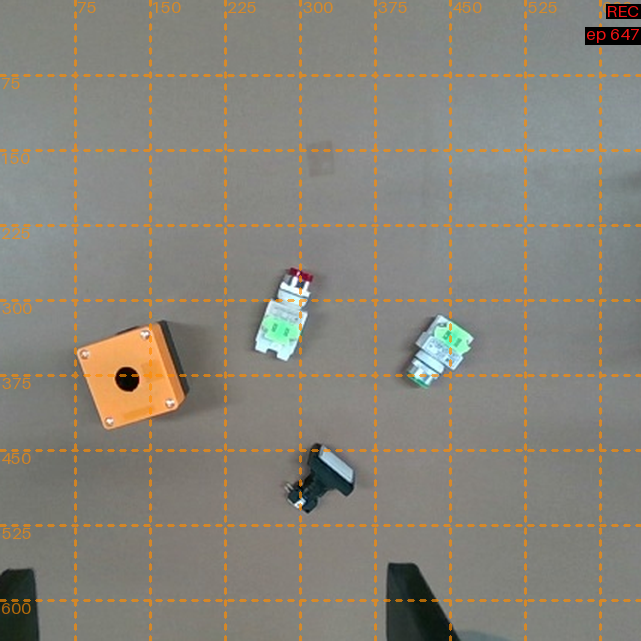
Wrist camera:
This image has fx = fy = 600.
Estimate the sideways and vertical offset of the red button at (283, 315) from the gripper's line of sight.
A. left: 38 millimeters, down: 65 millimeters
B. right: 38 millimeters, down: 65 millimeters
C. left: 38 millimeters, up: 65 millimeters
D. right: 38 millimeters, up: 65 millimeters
D.
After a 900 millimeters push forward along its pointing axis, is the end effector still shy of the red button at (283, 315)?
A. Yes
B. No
B.
